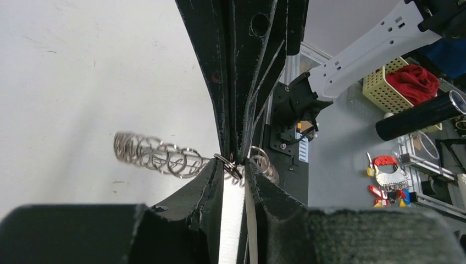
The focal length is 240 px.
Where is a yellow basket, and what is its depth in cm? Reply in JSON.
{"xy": [379, 92], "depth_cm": 75.6}
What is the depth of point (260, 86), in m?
0.146
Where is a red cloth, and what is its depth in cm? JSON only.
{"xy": [415, 82], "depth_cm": 80.1}
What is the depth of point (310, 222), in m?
0.033
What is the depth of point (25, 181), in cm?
34.5
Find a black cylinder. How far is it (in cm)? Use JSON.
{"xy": [445, 106], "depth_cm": 59.9}
